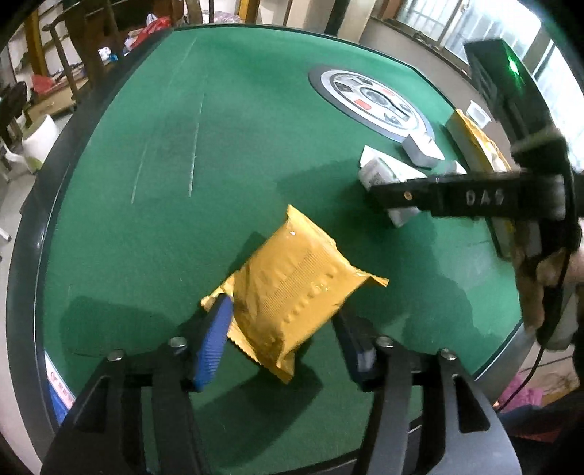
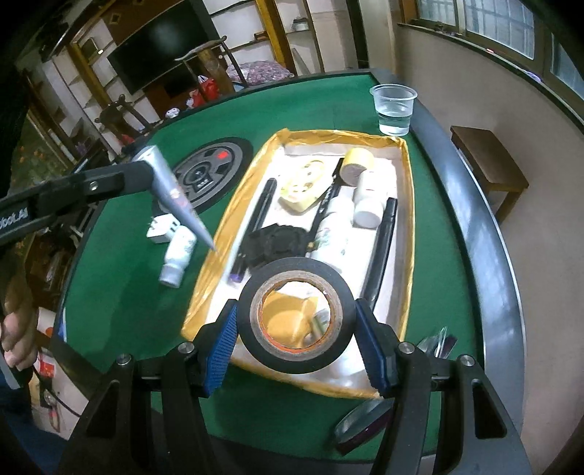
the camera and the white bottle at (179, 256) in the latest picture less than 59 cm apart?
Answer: Yes.
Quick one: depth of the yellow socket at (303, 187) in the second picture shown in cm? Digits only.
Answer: 24.9
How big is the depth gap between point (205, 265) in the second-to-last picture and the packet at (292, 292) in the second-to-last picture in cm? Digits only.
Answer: 3.0
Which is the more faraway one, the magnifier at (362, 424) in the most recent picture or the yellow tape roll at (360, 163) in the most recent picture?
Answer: yellow tape roll
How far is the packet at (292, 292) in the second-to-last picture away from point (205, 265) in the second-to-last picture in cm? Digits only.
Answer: 6.1
